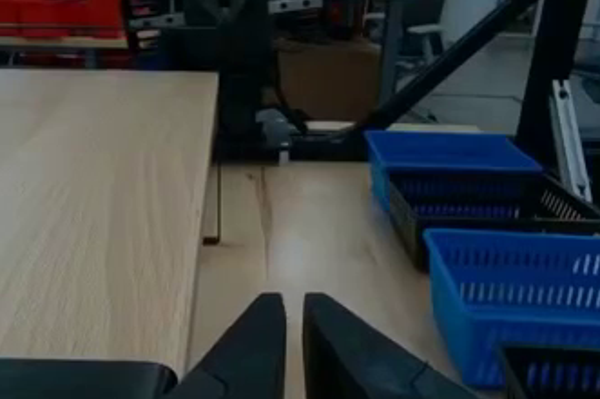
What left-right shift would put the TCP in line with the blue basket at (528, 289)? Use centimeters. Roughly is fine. Something like 19 centimeters to the right.
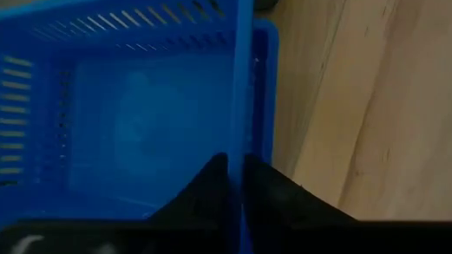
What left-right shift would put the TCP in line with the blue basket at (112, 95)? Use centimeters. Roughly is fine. Something like 8 centimeters to the left.
